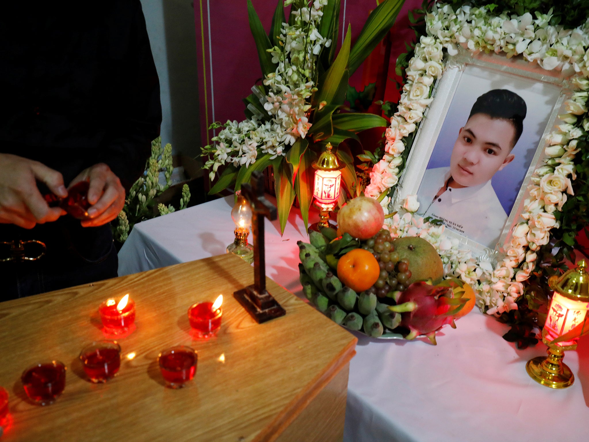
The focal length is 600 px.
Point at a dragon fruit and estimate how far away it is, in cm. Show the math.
Location: (427, 308)
Edges: (401, 316), (466, 298)
Span in pixels = √((466 - 401)² + (316 - 298)²) = 67 px
Real span ≈ 12.7 cm
Distance from the camera = focal length × real span / span in pixels = 600 × 12.7 / 67 = 113.7 cm
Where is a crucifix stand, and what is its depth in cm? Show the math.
Location: (258, 290)
Edges: (256, 171), (260, 323)
Span in pixels = √((260 - 256)² + (323 - 171)²) = 152 px
Real span ≈ 24.7 cm
Distance from the camera = focal length × real span / span in pixels = 600 × 24.7 / 152 = 97.5 cm
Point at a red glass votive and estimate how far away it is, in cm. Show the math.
Location: (44, 381)
Edges: (27, 395), (65, 365)
Span in pixels = √((65 - 27)² + (395 - 365)²) = 48 px
Real span ≈ 6.6 cm
Distance from the camera = focal length × real span / span in pixels = 600 × 6.6 / 48 = 82.5 cm
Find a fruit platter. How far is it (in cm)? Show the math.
Location: (378, 277)
Edges: (299, 242), (460, 316)
Span in pixels = √((460 - 299)² + (316 - 242)²) = 177 px
Real span ≈ 34.4 cm
Distance from the camera = focal length × real span / span in pixels = 600 × 34.4 / 177 = 116.6 cm
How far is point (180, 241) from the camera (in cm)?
157.5
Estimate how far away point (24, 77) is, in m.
1.227
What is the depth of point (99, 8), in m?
1.313
